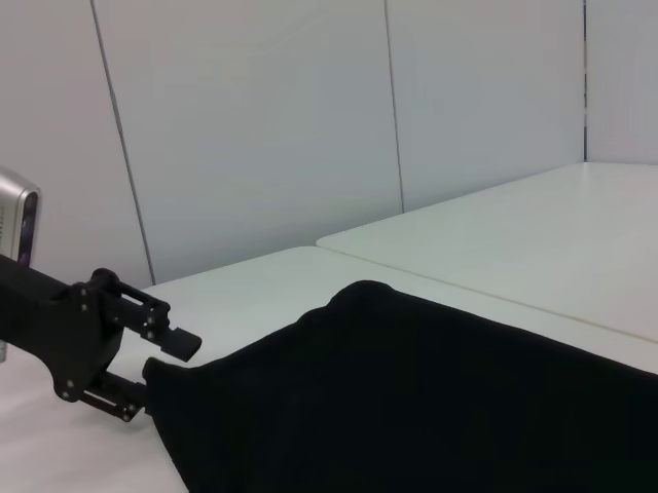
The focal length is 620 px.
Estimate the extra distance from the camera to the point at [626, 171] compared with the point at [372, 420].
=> about 64cm
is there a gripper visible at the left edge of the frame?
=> Yes, there is.
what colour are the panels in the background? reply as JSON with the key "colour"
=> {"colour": "white"}
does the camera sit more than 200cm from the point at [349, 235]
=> no
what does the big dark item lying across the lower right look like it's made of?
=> It looks like it's made of soft fabric.
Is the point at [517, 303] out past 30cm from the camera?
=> yes
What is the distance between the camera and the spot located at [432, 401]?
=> about 41cm
